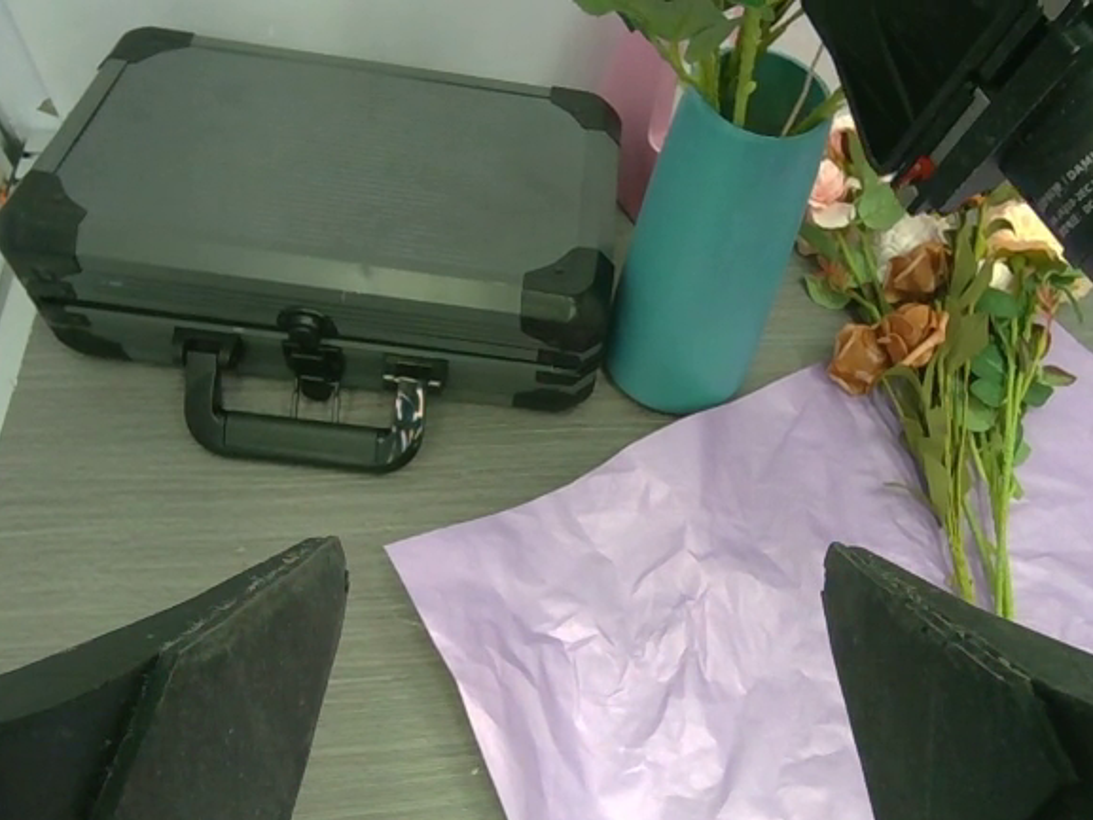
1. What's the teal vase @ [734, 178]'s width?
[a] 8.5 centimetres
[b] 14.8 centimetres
a
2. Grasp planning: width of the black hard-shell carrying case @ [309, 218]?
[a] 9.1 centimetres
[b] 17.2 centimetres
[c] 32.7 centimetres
c
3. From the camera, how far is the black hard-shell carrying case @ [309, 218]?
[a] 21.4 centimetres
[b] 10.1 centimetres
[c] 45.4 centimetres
c
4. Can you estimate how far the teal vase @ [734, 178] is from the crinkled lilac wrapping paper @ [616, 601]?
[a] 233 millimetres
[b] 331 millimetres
a
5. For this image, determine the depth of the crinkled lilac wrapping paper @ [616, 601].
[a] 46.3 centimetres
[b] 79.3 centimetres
a
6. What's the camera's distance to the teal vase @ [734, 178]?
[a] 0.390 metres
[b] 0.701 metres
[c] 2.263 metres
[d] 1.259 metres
a
